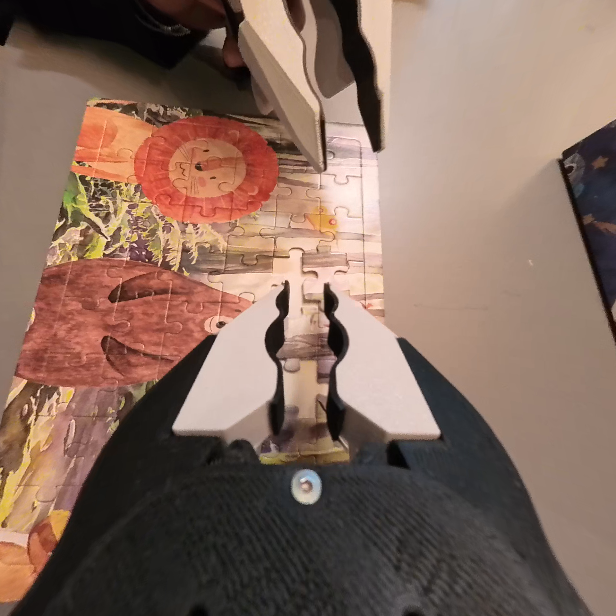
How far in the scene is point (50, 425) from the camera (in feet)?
0.464

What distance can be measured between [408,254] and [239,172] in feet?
0.445

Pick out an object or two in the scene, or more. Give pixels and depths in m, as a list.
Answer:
- jigsaw puzzle (186,253): 0.171 m

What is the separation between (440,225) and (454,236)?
0.013m

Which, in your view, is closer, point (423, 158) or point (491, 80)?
point (423, 158)

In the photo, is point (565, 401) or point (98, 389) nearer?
point (98, 389)

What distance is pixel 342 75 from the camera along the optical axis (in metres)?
0.149

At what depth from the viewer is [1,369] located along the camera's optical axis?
0.479 ft

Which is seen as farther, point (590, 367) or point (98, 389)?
point (590, 367)

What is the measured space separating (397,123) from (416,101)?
0.031 meters

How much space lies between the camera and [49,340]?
0.152 metres

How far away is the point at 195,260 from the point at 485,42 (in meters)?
0.331

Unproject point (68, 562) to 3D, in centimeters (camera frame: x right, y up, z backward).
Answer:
(-4.0, -4.3, -4.4)

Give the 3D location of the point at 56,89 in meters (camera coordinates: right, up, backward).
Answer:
(-0.186, 0.162, -0.191)

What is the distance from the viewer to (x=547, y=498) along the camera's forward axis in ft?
0.506

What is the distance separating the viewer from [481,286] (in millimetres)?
184

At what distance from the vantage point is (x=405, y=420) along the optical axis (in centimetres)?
6.6

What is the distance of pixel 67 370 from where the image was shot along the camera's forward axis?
14.8cm
